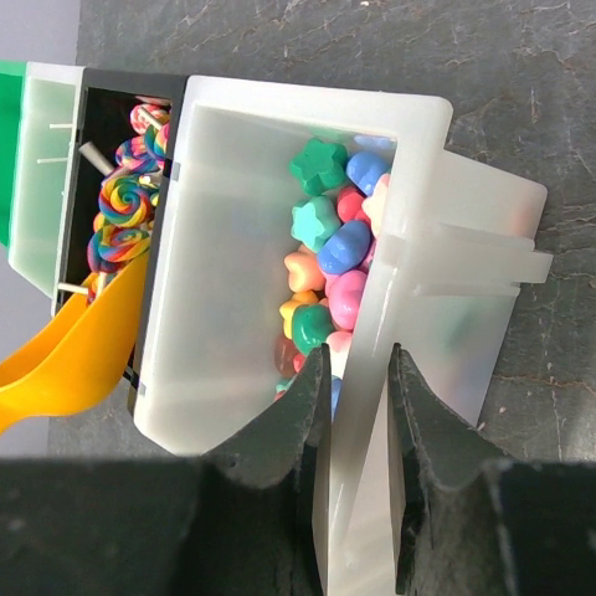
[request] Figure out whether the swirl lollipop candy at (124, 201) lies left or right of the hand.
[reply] Left.
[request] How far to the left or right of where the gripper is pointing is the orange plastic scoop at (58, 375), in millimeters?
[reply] 140 mm left.
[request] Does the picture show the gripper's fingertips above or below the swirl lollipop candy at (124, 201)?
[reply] Below.
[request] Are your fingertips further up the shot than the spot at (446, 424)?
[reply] Yes.
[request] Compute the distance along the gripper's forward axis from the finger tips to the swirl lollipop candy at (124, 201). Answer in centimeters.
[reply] 12.3 cm.
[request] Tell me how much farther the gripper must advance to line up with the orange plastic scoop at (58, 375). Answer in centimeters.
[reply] 4.6 cm.
